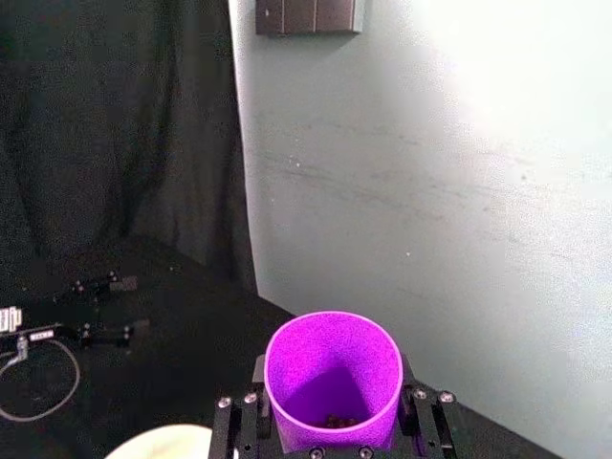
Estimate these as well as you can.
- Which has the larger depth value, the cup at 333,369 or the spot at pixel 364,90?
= spot at pixel 364,90
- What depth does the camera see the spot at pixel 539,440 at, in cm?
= 73.5
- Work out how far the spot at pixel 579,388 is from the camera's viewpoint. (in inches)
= 26.1
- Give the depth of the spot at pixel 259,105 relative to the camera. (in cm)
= 96.1
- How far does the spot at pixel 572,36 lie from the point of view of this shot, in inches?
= 21.2
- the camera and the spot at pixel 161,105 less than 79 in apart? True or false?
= true
